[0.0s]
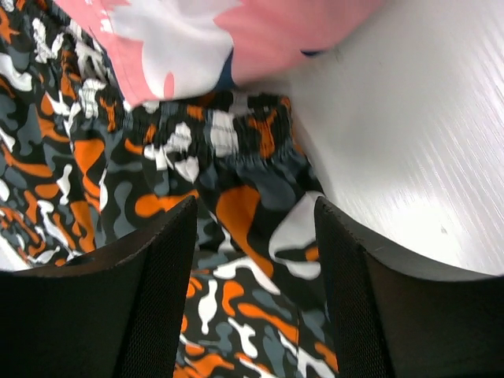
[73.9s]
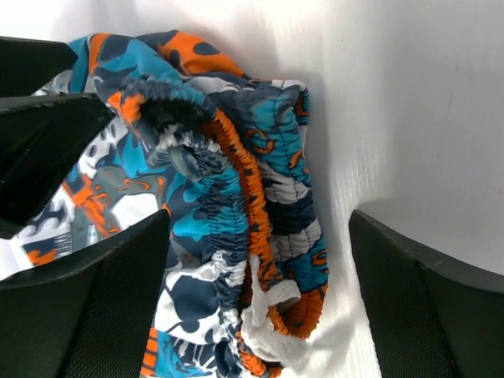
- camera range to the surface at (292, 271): 160 millimeters
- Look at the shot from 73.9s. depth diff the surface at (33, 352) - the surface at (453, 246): -77 millimeters
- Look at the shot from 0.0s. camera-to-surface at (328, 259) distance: 110 millimeters
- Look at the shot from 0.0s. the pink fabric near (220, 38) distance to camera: 145 millimeters
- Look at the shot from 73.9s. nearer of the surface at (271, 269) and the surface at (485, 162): The surface at (485, 162)
